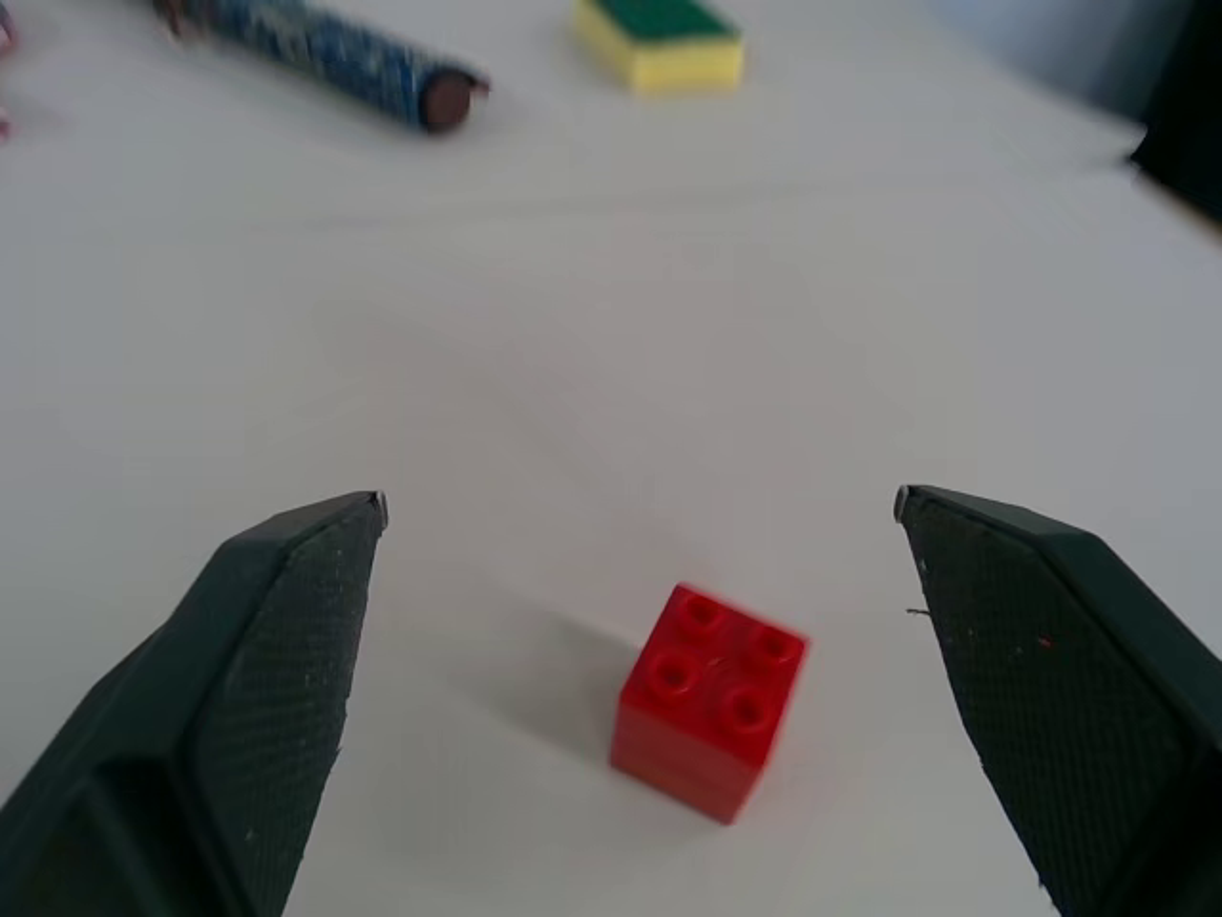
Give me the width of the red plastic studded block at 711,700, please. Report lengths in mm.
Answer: Somewhere near 31 mm.
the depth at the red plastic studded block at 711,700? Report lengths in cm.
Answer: Looks like 15.0 cm.
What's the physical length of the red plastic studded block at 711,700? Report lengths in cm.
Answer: I'd put the red plastic studded block at 711,700 at 4.4 cm.
